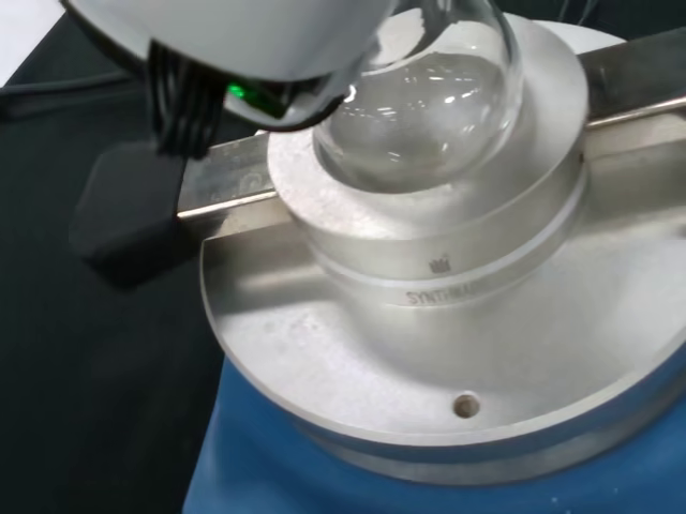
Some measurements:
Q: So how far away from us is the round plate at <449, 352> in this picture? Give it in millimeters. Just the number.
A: 150
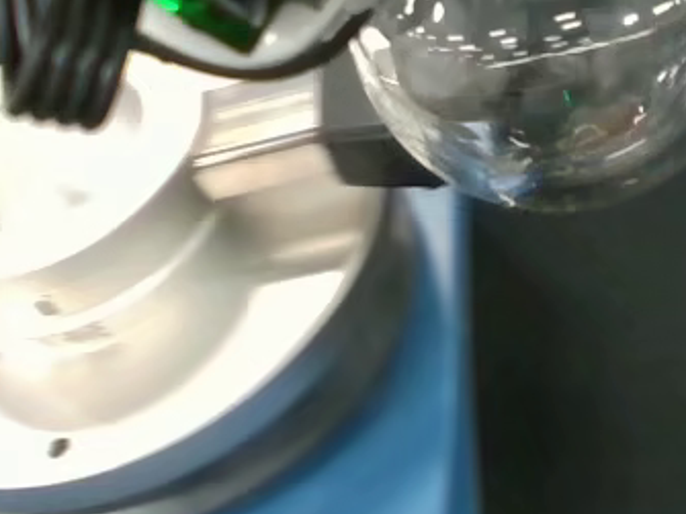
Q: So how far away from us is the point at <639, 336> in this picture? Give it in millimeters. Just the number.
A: 349
